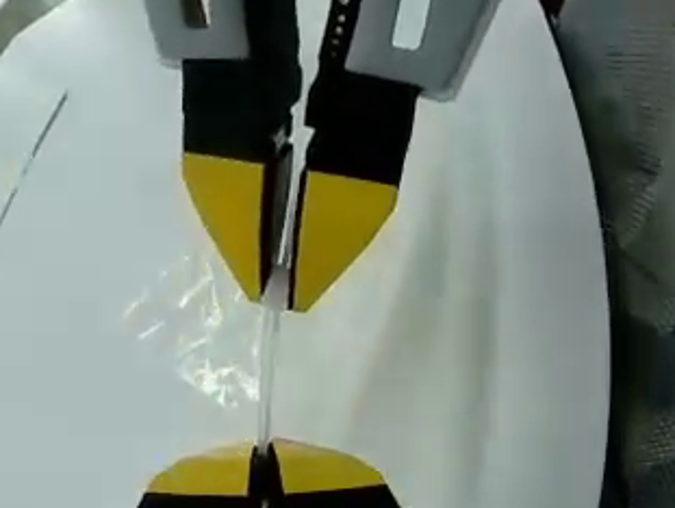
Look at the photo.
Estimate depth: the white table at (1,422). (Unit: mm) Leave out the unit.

287

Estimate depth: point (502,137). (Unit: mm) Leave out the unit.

255

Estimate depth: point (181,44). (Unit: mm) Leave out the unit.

87

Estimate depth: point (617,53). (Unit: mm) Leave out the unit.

209

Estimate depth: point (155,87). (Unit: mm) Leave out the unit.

426

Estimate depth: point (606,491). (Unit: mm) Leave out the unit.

167

